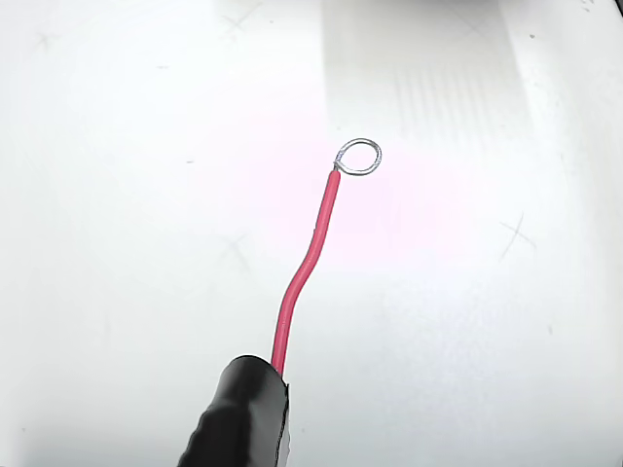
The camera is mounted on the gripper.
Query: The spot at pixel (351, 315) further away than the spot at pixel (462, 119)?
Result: nope
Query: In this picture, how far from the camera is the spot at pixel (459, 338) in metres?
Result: ~0.235 meters
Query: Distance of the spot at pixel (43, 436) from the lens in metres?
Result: ~0.220 meters
